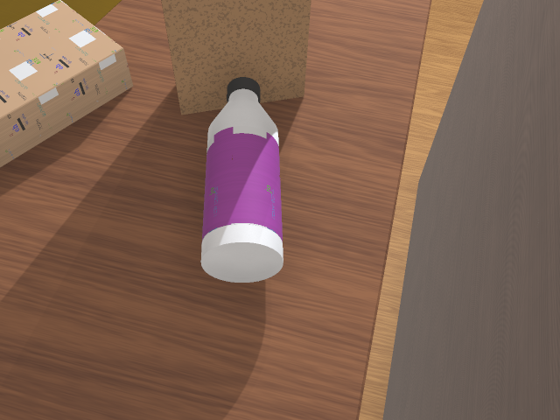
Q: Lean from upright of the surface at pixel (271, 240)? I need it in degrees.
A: 43
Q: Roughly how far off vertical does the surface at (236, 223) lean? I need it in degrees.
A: 84
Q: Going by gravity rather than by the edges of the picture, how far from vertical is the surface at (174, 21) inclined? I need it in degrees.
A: 0
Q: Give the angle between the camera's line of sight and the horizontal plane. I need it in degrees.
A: 55
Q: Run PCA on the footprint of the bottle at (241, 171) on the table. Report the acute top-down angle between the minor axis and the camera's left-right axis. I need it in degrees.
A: 3
